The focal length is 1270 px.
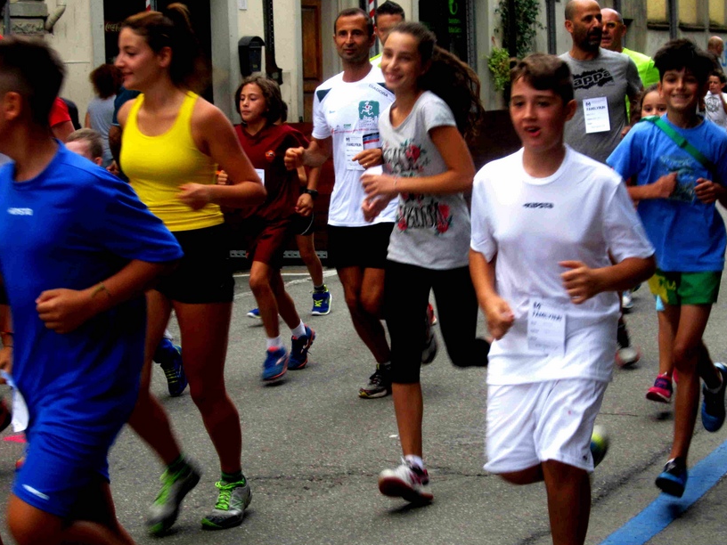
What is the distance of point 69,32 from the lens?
49.9 ft

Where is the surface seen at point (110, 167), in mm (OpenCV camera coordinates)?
(-1798, -743, 8949)

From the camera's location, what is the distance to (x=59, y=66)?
345cm

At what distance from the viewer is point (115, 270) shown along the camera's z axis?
3.40m

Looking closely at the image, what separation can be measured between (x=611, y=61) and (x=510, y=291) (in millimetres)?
4008

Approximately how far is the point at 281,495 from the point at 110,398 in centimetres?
202

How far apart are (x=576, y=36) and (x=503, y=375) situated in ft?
13.4

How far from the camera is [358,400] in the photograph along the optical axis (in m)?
6.83

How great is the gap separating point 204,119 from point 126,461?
6.50 feet

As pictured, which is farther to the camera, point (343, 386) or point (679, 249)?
point (343, 386)

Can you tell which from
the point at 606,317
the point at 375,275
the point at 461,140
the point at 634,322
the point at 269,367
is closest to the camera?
the point at 606,317

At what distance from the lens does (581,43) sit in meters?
7.50

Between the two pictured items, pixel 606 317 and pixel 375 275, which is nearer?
pixel 606 317

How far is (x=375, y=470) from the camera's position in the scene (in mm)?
5529

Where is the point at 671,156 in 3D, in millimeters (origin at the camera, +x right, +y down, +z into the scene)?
(1261, -476, 5213)

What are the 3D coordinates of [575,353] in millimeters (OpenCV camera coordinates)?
(632, 241, 3806)

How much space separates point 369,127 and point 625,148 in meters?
1.66

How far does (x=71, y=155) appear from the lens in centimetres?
340

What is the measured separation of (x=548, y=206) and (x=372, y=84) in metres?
2.92

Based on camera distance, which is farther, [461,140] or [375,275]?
[375,275]

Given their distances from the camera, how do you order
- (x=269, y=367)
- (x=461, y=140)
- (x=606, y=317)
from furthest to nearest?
1. (x=269, y=367)
2. (x=461, y=140)
3. (x=606, y=317)

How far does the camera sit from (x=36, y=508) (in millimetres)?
3150

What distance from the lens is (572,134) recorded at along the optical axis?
770 cm
